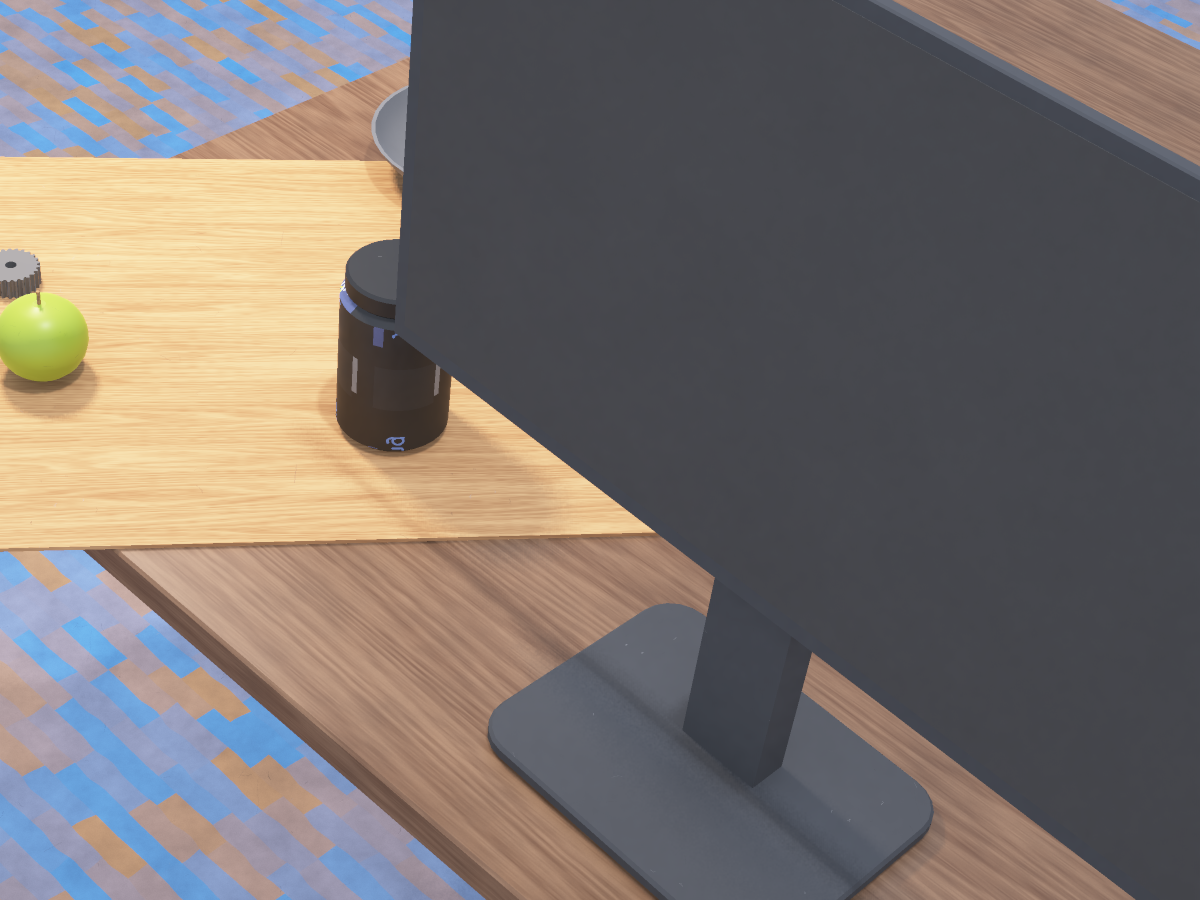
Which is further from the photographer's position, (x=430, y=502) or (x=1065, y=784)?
(x=430, y=502)

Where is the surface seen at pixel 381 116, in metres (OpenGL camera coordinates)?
(-0.171, 0.260, -1.547)

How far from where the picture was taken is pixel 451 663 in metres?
1.174

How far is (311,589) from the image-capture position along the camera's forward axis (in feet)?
3.958

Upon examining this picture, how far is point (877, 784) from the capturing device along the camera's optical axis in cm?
112.8

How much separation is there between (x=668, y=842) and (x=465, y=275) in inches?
12.99

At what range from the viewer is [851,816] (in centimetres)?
110.8

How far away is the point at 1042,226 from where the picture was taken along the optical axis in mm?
794

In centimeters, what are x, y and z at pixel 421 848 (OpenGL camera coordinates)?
(-19.3, -43.2, -214.7)

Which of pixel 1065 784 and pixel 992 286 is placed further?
pixel 1065 784

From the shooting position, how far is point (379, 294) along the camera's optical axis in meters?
1.224

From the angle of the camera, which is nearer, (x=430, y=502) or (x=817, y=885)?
(x=817, y=885)

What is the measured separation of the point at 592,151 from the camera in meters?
0.974

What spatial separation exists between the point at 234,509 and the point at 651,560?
10.44 inches

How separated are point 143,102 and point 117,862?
150.0cm

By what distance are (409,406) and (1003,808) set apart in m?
0.446

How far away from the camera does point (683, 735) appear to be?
1.139 meters
